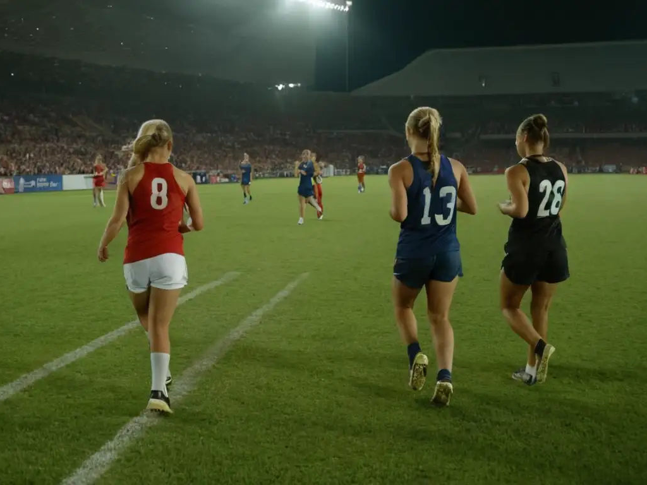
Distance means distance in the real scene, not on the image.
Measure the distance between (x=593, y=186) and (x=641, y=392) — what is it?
34951 mm

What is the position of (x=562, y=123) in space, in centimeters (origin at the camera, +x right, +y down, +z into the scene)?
(2929, -1463, 7645)

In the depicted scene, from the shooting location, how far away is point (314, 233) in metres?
14.7

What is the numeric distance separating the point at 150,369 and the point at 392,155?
238 feet

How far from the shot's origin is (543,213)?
15.2ft

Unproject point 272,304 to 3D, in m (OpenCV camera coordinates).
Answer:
(-0.64, 0.77, 7.47)

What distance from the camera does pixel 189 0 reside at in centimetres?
5073

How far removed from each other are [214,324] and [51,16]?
44.9 m

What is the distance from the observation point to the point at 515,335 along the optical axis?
20.4 feet

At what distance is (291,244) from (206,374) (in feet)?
25.4

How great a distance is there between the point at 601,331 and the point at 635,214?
14.7m

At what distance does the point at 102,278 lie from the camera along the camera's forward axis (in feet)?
29.8

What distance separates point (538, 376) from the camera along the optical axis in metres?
4.89

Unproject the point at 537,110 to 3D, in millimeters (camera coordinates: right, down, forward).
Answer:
(26959, -16652, 78518)

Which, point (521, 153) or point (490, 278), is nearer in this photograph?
point (521, 153)

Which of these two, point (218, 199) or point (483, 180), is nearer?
point (218, 199)

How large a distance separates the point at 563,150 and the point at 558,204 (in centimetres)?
7644

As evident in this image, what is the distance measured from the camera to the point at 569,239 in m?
13.6

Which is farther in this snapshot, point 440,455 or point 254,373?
point 254,373

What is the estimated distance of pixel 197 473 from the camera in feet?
11.0

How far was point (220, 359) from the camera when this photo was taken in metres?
5.40

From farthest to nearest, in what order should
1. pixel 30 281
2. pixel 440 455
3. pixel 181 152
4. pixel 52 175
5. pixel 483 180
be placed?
pixel 181 152
pixel 483 180
pixel 52 175
pixel 30 281
pixel 440 455

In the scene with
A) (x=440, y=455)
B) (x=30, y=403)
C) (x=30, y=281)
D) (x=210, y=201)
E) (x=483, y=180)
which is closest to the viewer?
(x=440, y=455)
